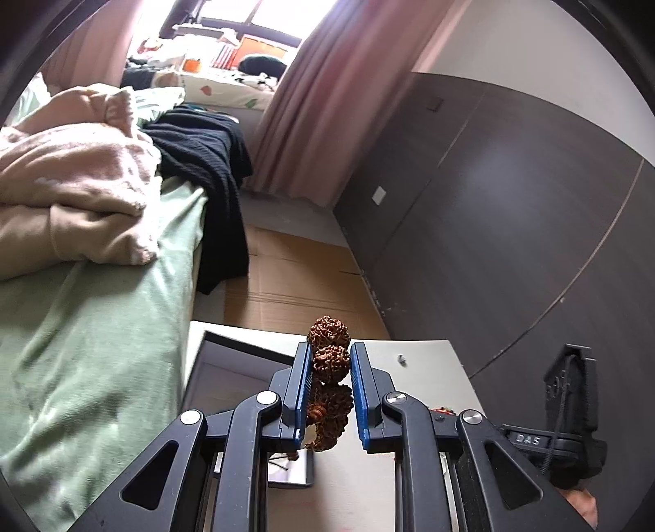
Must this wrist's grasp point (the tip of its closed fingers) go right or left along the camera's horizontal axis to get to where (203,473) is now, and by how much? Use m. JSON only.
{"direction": "left", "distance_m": 0.036}

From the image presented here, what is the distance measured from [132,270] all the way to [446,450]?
35.5 cm

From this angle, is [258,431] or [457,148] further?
[457,148]

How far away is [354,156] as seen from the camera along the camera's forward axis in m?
1.44

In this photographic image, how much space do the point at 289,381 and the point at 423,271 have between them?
3.191 ft

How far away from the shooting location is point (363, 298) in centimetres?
120.5

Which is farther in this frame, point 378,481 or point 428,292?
point 428,292

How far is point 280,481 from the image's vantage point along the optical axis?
0.550 ft

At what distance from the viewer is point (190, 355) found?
225 mm

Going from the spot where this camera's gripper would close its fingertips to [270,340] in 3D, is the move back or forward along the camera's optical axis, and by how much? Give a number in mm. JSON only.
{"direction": "forward", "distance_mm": 158}

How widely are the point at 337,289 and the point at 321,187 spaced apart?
29.97 inches

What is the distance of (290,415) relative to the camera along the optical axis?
70mm

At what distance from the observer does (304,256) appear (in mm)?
1242

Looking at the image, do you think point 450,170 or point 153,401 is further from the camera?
point 450,170

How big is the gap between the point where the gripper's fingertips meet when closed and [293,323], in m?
0.80

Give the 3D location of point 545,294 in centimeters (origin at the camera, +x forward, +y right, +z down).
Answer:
(51.7, 61.1, 2.8)

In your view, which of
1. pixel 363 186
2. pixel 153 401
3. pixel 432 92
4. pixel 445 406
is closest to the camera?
pixel 153 401

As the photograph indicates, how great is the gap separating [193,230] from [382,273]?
37.40 inches

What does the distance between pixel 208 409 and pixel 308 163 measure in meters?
1.49

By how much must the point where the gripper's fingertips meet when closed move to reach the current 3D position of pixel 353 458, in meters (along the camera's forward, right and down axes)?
(0.090, 0.026, 0.149)

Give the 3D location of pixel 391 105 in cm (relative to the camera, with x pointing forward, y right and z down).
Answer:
(121.4, 37.4, -108.5)

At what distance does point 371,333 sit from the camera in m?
1.05

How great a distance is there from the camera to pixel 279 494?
0.535ft

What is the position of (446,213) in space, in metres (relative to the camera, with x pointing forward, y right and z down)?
(0.896, 0.462, -0.279)

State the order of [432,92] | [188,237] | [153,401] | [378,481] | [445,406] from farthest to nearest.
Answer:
[432,92]
[188,237]
[445,406]
[378,481]
[153,401]

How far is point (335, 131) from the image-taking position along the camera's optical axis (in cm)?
129.7

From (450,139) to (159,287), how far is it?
116.6 centimetres
